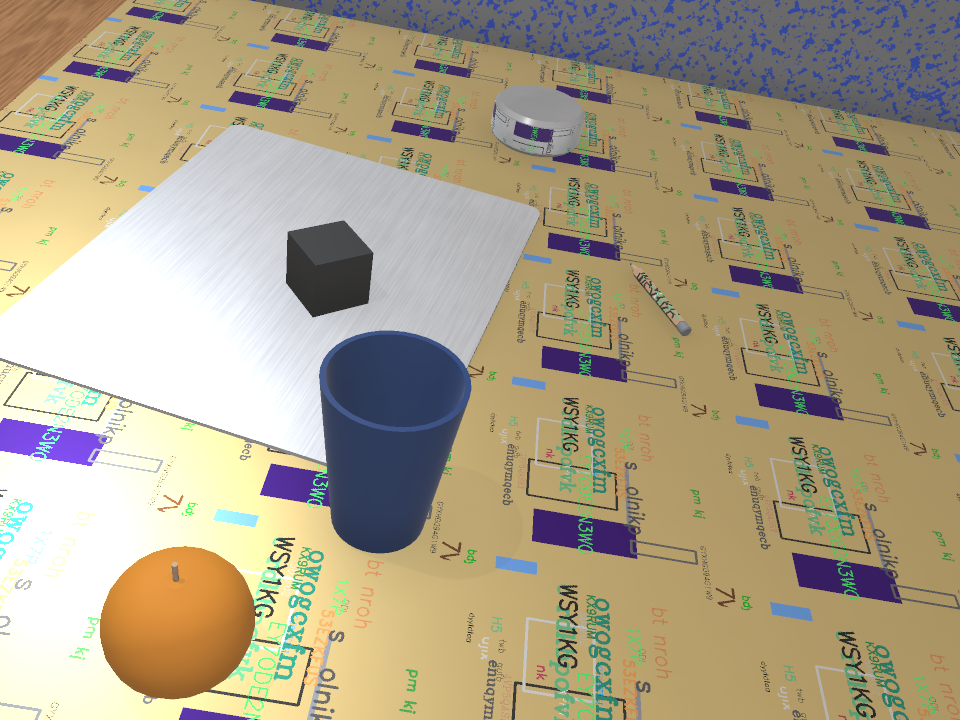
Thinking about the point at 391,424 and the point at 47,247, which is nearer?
the point at 391,424

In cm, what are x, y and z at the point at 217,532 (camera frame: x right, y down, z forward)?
(-13.6, 8.9, 48.7)

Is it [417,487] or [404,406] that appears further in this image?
[404,406]

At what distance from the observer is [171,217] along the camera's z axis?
0.69 m

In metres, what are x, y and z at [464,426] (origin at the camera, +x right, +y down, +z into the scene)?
(-0.009, 0.041, 0.577)

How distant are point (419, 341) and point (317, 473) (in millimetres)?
111

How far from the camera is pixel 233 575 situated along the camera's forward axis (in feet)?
1.34

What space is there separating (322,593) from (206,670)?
0.09 meters

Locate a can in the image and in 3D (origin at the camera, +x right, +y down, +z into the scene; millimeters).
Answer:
(537, 120), at (52, -215, 844)

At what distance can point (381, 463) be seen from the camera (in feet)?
1.43

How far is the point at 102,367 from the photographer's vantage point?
0.56m

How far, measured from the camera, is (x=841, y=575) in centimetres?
53.1

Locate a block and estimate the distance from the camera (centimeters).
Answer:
(328, 268), 61.2 centimeters

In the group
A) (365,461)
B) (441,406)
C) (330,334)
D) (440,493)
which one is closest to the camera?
(365,461)

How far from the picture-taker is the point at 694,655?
1.558 ft

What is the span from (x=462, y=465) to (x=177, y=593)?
7.96 inches

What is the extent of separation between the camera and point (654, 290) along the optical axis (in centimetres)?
71.1

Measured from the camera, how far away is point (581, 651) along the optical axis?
1.530 feet

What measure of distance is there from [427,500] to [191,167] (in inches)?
16.21
